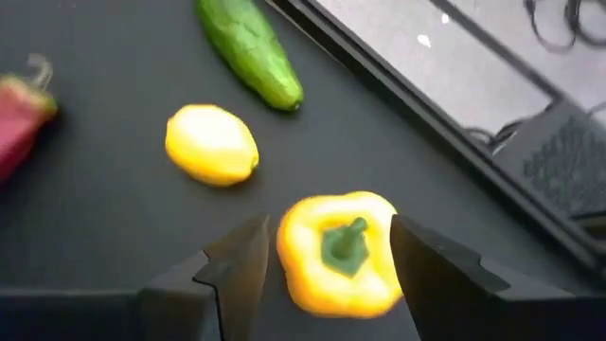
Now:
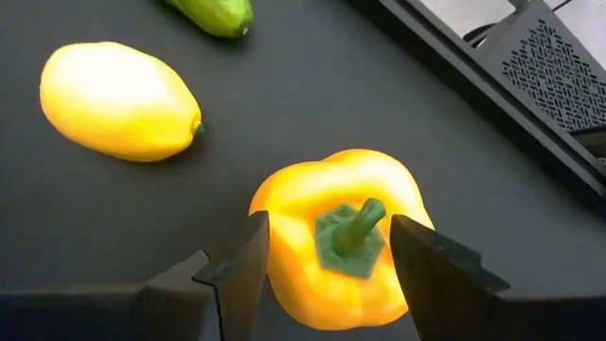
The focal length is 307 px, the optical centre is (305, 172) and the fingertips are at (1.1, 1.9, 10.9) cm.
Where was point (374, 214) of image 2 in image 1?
[359, 227]
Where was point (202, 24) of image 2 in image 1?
[269, 100]
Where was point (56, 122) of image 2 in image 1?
[172, 152]
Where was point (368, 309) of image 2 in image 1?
[356, 304]
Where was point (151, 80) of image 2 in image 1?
[233, 131]
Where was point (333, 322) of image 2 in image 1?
[330, 311]
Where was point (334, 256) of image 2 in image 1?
[336, 261]
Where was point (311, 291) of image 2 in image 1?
[316, 287]
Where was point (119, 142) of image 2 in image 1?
[206, 169]
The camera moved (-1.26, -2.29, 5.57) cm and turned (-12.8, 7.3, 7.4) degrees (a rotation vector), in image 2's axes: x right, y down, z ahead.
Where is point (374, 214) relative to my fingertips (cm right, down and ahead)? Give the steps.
Same point in image 1: (359, 227)
Lens distortion: small
With the camera's turn undone = (359, 227) rotated by (12.8, -7.3, -7.4) degrees = (321, 153)
Parallax in y = 153 - 214 = -61 px
Pixels from centre = 153 - 172 = -19 px
Depth = (focal length * move down - pixels from centre * move ahead) / parallax = (307 * (-2.29) - (-19) * 5.57) / (-61) = (-703.03 - (-105.83)) / (-61) = -597.2 / (-61) = 9.8 cm
Right of the camera = (x - centre x) * depth / focal length = (374 - 305) * 9.8 / 307 = 2.2 cm
Down from the camera = (y - centre y) * depth / focal length = (214 - 172) * 9.8 / 307 = 1.3 cm
From the fingertips = (right, down, depth) - fingertips = (2.2, 1.3, 9.8) - (1.1, 1.9, 10.9) = (1.1, -0.6, -1.1) cm
Between the fingers? yes
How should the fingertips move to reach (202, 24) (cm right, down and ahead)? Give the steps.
Same point in image 1: (269, 100)
Lens distortion: small
With the camera's turn undone = (269, 100) rotated by (12.8, -7.3, -7.4) degrees = (209, 28)
Parallax in x = 209 - 202 = 7 px, too small to triangulate
Depth by eye ≈ 16.8 cm
Right of the camera = (x - centre x) * depth / focal length = (202 - 305) * 16.8 / 307 = -5.6 cm
Down from the camera = (y - centre y) * depth / focal length = (24 - 172) * 16.8 / 307 = -8.1 cm
From the fingertips = (right, down, depth) - fingertips = (-5.6, -8.1, 16.8) - (1.1, 1.9, 10.9) = (-6.7, -10.0, 5.9) cm
Between the fingers? no
